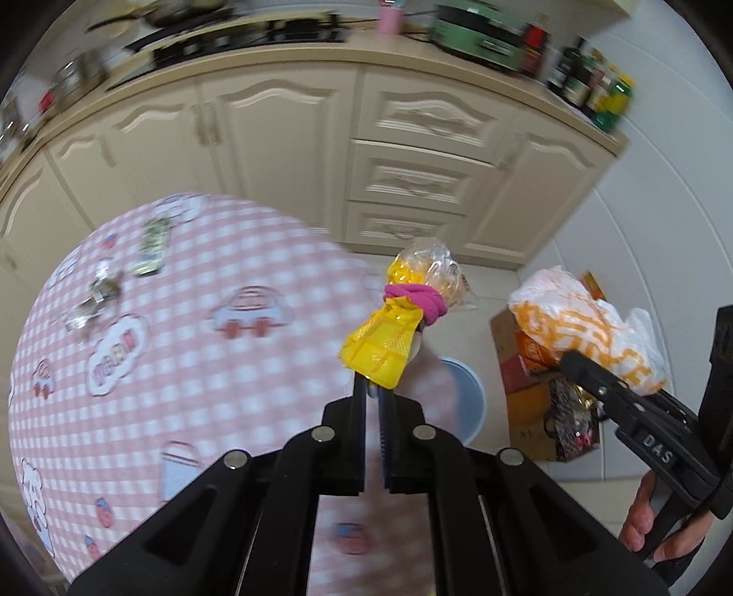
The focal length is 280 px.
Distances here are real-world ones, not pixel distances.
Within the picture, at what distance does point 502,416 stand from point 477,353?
264 mm

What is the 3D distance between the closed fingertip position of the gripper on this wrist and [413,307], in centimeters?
4.1

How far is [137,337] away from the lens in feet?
0.624

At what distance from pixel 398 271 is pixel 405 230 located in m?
0.881

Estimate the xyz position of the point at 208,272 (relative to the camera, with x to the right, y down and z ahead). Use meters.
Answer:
(-0.147, -0.031, 0.227)

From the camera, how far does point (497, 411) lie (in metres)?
0.913

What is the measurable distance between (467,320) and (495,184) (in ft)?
1.743

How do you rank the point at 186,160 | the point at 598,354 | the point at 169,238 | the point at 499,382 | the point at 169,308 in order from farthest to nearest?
the point at 499,382, the point at 186,160, the point at 169,238, the point at 169,308, the point at 598,354

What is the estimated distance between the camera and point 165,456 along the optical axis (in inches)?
6.02

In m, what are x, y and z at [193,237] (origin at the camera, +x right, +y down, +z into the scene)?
(-0.179, -0.071, 0.241)

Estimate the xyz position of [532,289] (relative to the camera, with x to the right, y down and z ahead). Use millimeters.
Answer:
(110, -11, 168)

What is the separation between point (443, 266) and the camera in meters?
0.138

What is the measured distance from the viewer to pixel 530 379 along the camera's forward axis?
0.782m

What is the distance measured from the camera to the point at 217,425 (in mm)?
173

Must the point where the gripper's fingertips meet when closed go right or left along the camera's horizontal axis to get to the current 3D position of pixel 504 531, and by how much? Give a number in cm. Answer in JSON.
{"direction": "right", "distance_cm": 3.2}

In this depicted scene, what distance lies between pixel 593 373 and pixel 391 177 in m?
0.761

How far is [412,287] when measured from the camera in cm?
12.6

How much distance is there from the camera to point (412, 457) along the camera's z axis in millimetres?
69

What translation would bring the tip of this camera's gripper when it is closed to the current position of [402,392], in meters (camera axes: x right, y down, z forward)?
(0.025, 0.029, 0.073)

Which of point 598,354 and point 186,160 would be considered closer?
point 598,354

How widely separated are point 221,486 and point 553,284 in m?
0.206

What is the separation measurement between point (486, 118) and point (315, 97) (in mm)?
426

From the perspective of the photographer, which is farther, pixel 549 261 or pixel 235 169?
pixel 549 261

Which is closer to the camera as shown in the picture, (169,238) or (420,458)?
(420,458)

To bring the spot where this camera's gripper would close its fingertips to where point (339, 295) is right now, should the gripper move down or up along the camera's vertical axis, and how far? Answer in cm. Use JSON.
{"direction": "up", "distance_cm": 4.4}

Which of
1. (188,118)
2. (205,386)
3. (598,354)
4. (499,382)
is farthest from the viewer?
(499,382)

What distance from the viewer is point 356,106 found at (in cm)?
55.2
